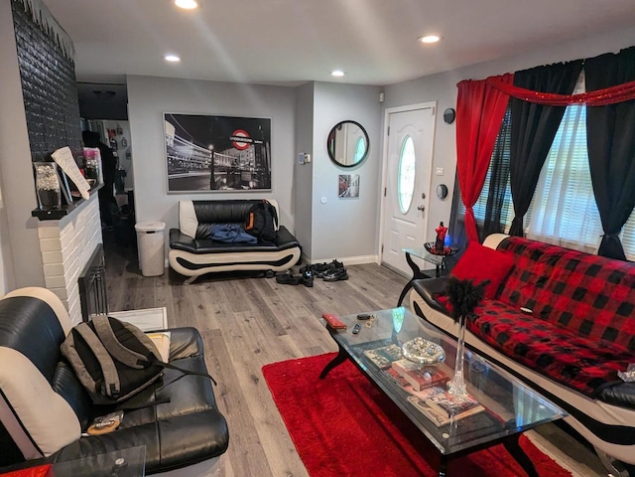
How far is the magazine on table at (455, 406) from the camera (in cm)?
189.6
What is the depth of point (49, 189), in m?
2.127
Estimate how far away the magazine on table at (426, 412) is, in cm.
185.2
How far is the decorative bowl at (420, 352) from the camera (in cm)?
227.7
